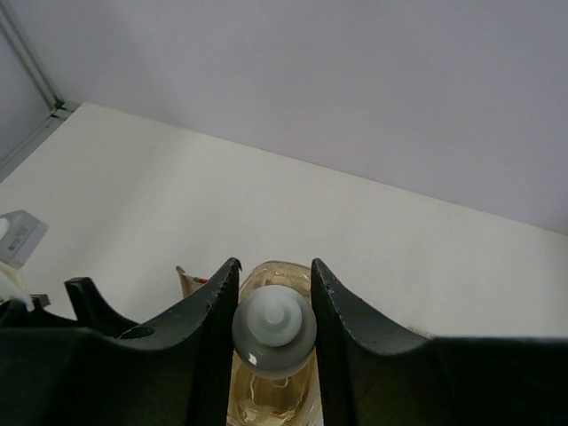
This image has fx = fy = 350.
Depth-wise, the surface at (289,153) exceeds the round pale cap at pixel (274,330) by 63.0 cm.
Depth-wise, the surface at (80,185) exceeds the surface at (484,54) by 21.2 cm.
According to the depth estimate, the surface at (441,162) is 63.4 cm from the camera.
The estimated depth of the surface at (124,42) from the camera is 64.1 cm.
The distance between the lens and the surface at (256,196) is 68.7 cm.
